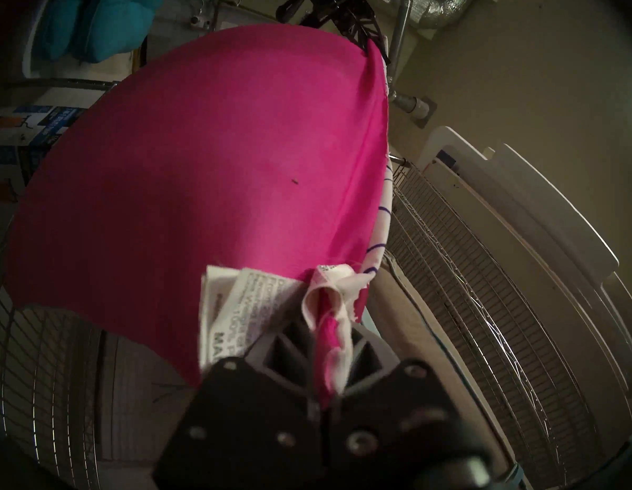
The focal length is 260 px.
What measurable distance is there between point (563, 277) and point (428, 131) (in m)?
2.242

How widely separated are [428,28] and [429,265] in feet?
8.757

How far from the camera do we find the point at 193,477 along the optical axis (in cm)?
4.2

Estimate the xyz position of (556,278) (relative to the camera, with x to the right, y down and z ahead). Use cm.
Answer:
(59.1, 8.3, 53.3)

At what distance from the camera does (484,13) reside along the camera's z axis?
1754 millimetres

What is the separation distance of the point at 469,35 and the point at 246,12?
1.976 metres

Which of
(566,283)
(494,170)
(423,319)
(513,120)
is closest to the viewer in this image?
(423,319)

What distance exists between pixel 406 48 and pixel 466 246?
285.1cm

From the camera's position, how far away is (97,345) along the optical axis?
634 millimetres

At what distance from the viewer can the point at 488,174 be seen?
76.4 cm

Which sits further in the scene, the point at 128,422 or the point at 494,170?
the point at 494,170

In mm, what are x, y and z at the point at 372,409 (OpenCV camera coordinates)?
(14, 41, 60)

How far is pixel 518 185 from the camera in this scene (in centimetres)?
68.3

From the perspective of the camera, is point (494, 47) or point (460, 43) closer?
point (494, 47)

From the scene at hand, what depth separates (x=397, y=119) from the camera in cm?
276.4

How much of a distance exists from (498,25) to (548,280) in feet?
8.058

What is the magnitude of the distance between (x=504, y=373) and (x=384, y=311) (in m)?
0.429

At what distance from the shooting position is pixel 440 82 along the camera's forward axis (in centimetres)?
225.8

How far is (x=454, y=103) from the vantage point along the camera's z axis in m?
2.110

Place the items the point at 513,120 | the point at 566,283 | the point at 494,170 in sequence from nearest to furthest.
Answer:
the point at 566,283 → the point at 494,170 → the point at 513,120

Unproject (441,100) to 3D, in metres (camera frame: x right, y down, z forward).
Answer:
(1.190, -1.377, 2.242)

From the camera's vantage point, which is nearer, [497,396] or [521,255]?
[497,396]

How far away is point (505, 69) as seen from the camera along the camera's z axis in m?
1.667
